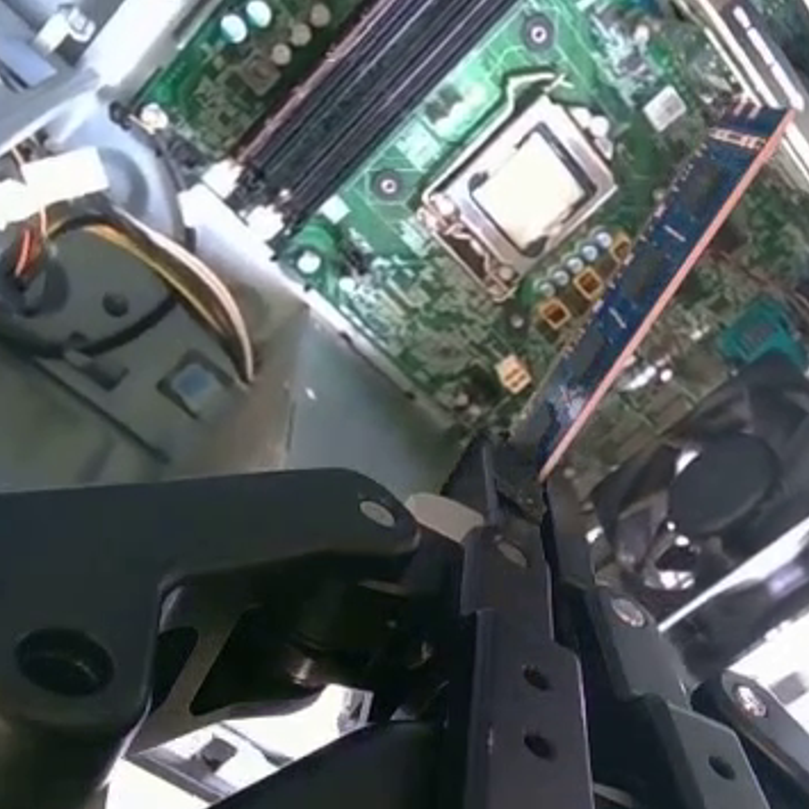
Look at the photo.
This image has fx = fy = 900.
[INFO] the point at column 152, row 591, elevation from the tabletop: 29.3 centimetres
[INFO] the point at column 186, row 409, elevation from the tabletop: 0.0 centimetres
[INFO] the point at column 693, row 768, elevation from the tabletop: 30.3 centimetres
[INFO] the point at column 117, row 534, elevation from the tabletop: 28.6 centimetres
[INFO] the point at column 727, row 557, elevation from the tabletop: 13.9 centimetres
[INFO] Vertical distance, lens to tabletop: 35.6 centimetres
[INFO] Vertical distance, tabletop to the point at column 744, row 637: 15.5 centimetres
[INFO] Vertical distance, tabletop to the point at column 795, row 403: 9.0 centimetres
